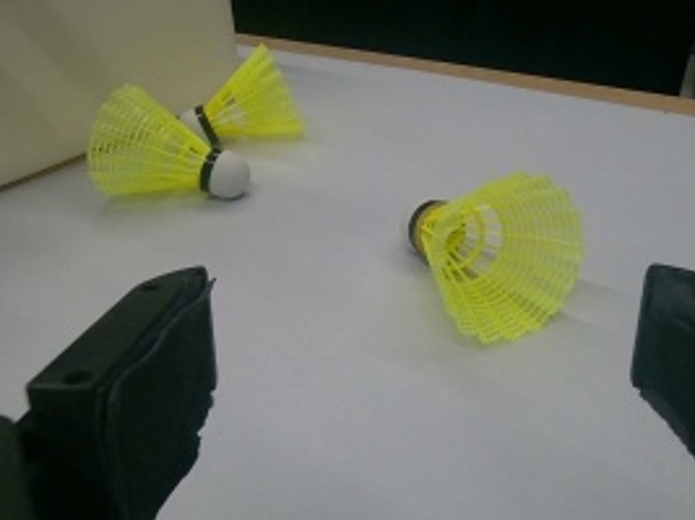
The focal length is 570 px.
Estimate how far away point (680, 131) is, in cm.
37.9
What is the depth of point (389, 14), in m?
1.587
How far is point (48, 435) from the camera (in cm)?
6.1
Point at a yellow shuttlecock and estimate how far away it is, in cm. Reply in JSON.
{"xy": [498, 243], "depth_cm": 25.8}
